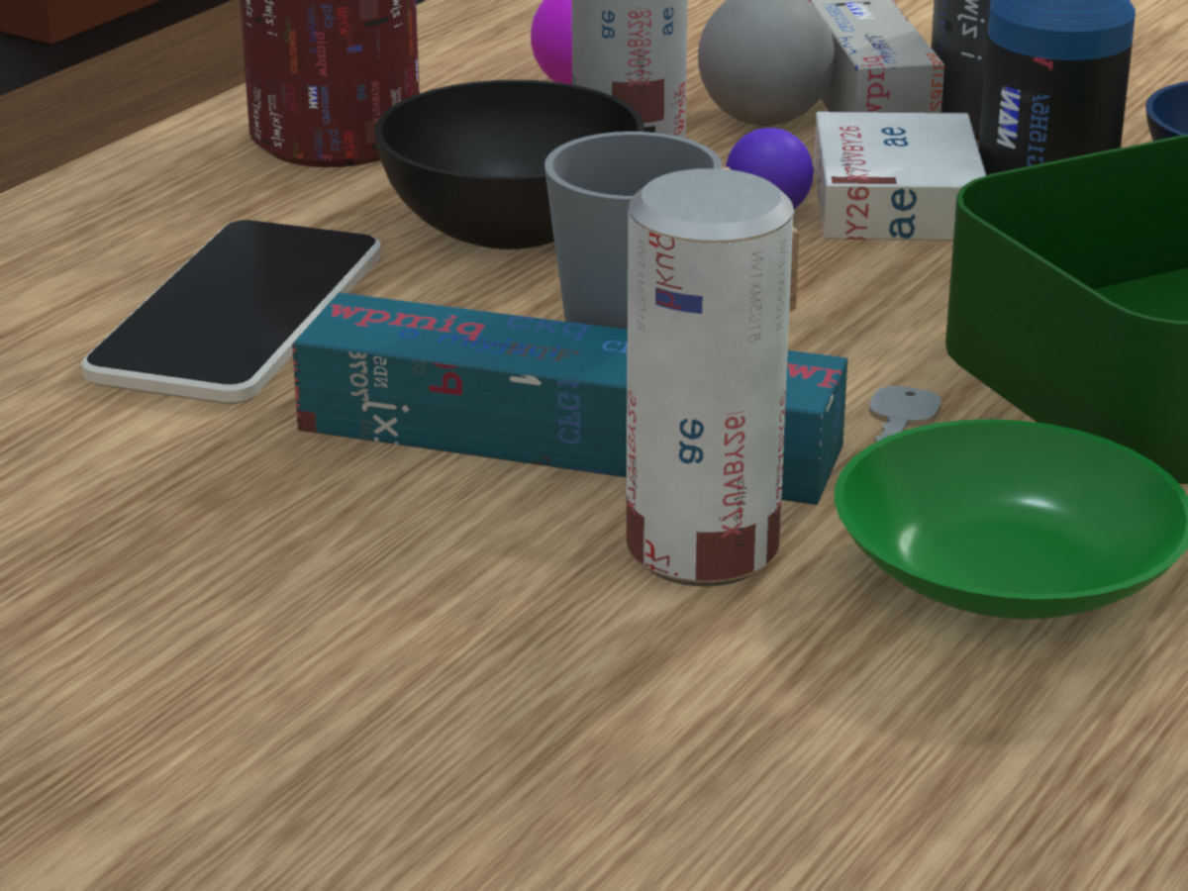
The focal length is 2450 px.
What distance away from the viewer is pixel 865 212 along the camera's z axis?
107.7 centimetres

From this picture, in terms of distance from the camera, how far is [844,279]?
3.436 feet

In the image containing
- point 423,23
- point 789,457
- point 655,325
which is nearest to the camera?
point 655,325

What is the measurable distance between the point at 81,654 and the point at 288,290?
26.3 cm

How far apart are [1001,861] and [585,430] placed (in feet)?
0.843

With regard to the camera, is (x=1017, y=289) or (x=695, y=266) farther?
(x=1017, y=289)

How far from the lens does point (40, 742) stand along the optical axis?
0.752 metres

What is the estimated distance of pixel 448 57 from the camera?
4.232 ft

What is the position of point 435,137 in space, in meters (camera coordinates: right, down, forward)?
(-0.072, -0.141, 1.117)

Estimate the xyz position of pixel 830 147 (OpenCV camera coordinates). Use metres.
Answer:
(0.107, -0.135, 1.109)

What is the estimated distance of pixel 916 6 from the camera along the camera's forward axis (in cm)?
136.3

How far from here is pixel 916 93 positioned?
116.7 centimetres

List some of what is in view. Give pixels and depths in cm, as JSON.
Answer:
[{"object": "phone", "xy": [232, 312], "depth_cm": 100.0}]

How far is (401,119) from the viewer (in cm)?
109.9

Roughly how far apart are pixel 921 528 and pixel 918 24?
55.0 cm

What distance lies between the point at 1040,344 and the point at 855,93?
0.279m

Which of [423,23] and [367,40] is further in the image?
[423,23]

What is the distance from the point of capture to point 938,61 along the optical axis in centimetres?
116.3
